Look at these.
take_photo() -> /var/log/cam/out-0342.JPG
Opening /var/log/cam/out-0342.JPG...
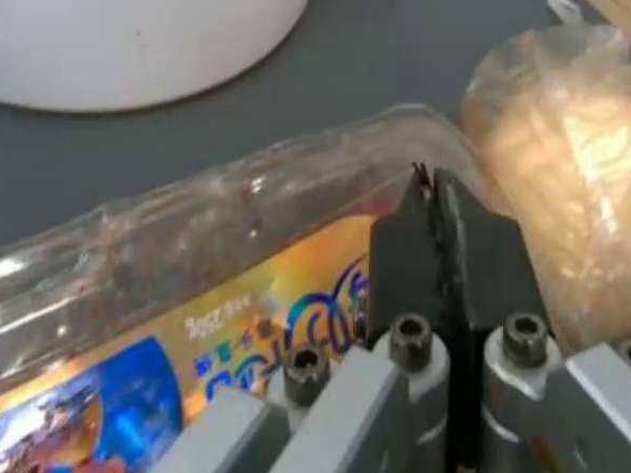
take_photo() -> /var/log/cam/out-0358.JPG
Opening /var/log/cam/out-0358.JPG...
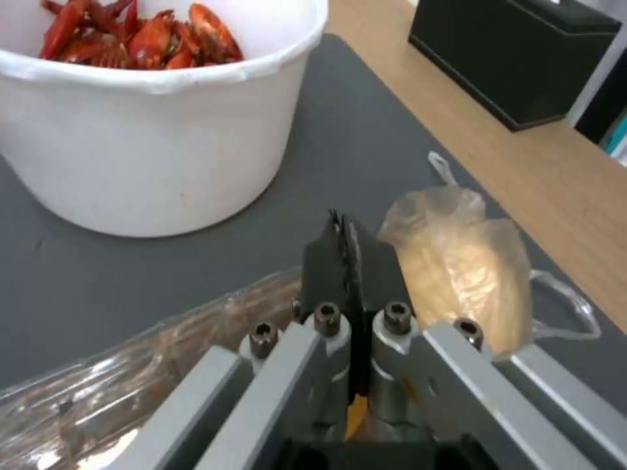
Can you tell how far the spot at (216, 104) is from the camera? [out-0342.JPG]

approximately 8.6 inches

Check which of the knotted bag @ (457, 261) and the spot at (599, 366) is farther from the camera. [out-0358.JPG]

the spot at (599, 366)

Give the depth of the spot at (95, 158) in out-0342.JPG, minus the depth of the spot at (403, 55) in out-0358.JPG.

-9.5 inches

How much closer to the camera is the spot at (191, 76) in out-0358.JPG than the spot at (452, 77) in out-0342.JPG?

4.2 inches

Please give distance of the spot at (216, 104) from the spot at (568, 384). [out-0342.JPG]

approximately 6.9 inches

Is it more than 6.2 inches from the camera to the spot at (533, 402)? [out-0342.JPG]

no

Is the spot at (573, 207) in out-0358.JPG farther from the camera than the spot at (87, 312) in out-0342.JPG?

yes

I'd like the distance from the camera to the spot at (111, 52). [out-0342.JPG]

approximately 7.4 inches

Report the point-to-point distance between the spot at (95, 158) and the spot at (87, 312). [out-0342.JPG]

approximately 3.4 inches

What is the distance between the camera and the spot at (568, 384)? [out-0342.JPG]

approximately 2.9 inches

